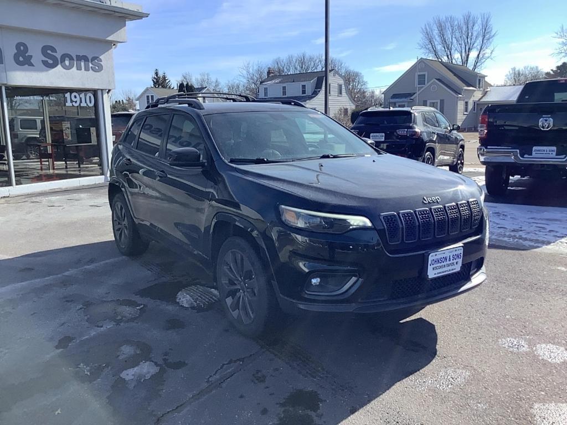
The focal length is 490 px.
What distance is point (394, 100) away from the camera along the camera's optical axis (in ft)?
172

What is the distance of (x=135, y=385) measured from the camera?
3113mm

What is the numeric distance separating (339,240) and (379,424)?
3.53ft

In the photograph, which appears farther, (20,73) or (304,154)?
(20,73)

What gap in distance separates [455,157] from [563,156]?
212 inches

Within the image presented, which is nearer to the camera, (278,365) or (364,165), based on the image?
(278,365)

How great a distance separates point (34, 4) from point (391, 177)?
10592mm

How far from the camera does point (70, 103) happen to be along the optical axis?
12.5 meters

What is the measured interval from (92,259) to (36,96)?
25.0 ft

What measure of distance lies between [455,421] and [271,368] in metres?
1.21

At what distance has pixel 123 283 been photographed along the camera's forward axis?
5070 mm

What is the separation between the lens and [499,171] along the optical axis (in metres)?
8.85

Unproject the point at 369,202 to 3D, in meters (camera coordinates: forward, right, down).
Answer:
(3.14, 0.55, -0.06)

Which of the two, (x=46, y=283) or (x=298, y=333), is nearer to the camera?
(x=298, y=333)

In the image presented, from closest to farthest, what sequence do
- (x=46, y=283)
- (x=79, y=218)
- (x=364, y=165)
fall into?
(x=364, y=165) → (x=46, y=283) → (x=79, y=218)

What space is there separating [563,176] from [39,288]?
8.55 meters

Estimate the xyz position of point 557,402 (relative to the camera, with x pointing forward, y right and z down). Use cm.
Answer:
(286, 161, 112)

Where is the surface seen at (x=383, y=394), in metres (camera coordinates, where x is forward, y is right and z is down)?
(2.99, 0.61, 1.12)

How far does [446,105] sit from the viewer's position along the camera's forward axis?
49.1 meters

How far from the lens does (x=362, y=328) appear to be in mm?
3885

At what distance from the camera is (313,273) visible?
10.2 ft

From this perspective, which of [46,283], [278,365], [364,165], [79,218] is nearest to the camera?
[278,365]

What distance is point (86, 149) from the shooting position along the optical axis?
12891 millimetres
